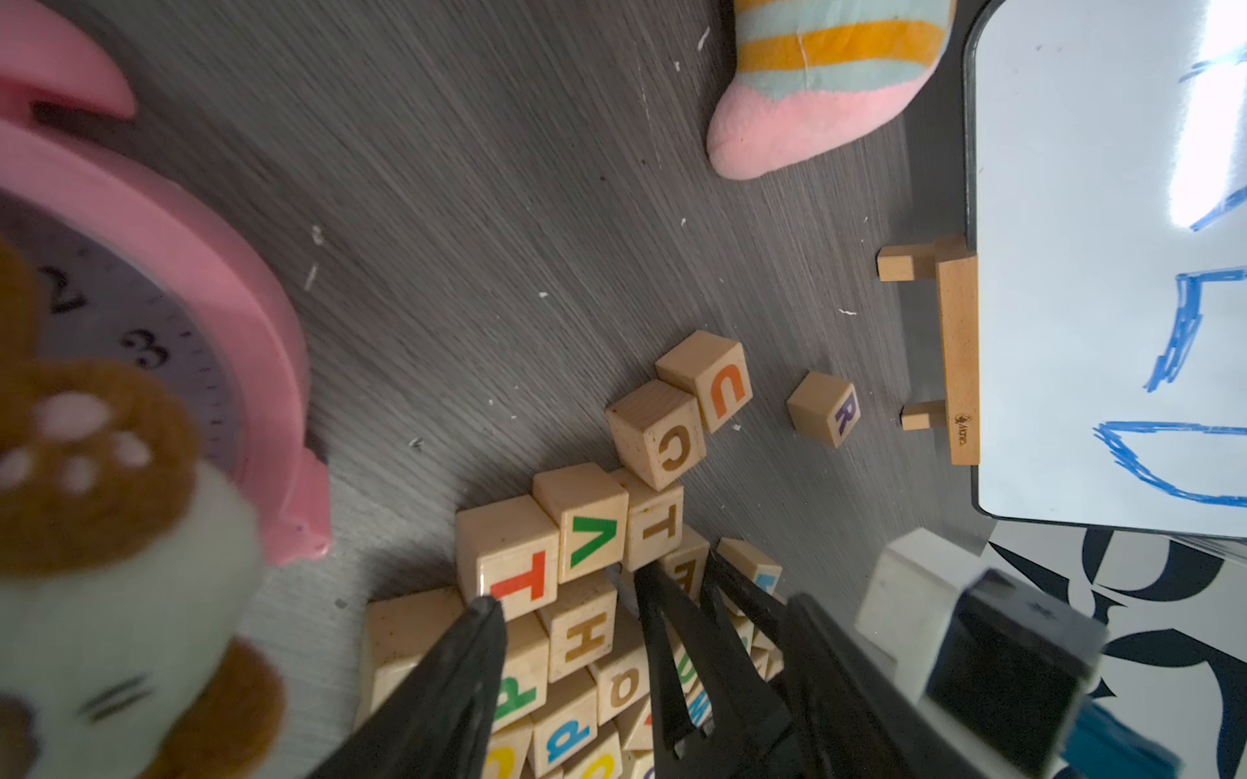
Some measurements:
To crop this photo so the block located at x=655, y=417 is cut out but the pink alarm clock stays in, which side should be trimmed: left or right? right
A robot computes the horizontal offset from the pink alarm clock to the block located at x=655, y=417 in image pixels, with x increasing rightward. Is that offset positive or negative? positive
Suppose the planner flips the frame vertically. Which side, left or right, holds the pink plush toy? right
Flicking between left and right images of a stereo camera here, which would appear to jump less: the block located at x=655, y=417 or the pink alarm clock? the block
